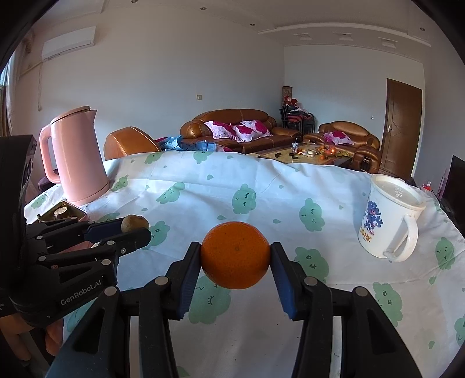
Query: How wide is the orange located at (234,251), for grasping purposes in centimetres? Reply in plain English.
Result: Looks like 4 cm.
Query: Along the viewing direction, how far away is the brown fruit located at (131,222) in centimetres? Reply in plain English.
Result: Roughly 15 cm from the viewpoint.
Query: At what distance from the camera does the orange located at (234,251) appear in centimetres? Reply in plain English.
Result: The camera is 10 cm from the orange located at (234,251).
